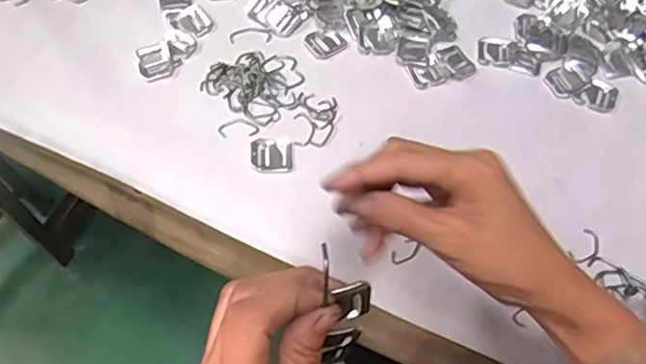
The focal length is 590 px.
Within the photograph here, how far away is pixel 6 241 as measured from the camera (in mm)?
1215

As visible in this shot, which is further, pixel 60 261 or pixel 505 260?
pixel 60 261

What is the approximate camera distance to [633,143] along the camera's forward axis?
0.514m

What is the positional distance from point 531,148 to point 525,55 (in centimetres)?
9.6

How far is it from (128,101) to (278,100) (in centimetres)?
13.0

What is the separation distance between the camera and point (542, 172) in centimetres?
50.8

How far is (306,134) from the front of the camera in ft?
1.662

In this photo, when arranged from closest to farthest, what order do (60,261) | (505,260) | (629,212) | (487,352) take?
(505,260) < (487,352) < (629,212) < (60,261)

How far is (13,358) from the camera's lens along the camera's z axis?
1155 mm

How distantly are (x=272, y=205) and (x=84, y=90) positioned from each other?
200 millimetres

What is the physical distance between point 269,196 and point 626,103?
1.076 ft

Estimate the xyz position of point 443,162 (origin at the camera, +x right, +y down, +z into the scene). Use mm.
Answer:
(62, -10, 304)

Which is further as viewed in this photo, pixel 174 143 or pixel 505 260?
pixel 174 143

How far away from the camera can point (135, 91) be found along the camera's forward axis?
0.517 meters

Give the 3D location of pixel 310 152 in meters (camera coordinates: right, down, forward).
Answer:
(-0.011, -0.025, 0.499)

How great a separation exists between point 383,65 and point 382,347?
9.79 inches

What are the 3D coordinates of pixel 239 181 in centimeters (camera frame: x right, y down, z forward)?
(-6.8, 0.0, 47.9)

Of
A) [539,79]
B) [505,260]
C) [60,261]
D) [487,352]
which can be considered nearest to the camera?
[505,260]

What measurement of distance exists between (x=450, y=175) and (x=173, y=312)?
41.15 inches

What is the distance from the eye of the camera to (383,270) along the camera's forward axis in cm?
44.8

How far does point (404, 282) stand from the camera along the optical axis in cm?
44.8

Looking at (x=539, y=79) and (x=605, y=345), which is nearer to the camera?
(x=605, y=345)

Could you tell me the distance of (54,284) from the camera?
1201 millimetres
